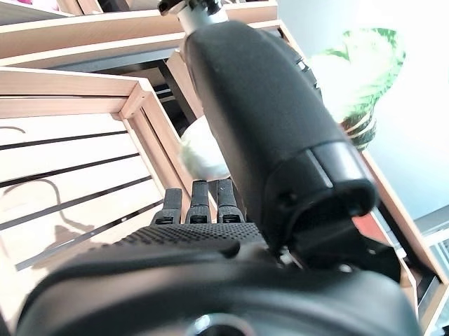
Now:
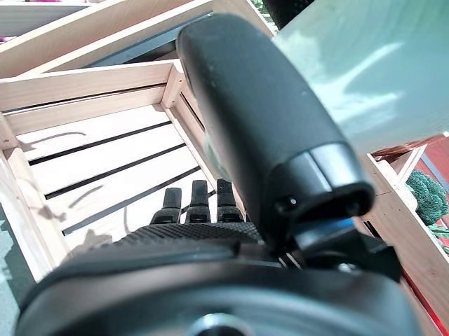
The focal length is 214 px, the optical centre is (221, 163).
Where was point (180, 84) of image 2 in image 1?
[142, 100]
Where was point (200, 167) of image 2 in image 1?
[151, 177]
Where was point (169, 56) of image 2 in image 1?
[135, 74]
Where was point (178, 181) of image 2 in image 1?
[127, 187]
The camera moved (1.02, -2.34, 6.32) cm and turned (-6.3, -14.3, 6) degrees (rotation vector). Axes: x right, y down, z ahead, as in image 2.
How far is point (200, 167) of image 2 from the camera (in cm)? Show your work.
Same point in image 1: (151, 177)
Lens distortion: small
Corrected for the turn = (151, 177) rotated by (6.3, 14.3, -6) degrees = (207, 157)
Parallax in y = 157 - 167 = -10 px
Pixels from centre = 157 - 163 = -6 px
Depth = (focal length × move down - pixels from centre × move ahead) / parallax = (214 × (-2.34) - (-6) × 6.32) / (-10) = (-500.76 - (-37.92)) / (-10) = -462.84 / (-10) = 46.3 cm
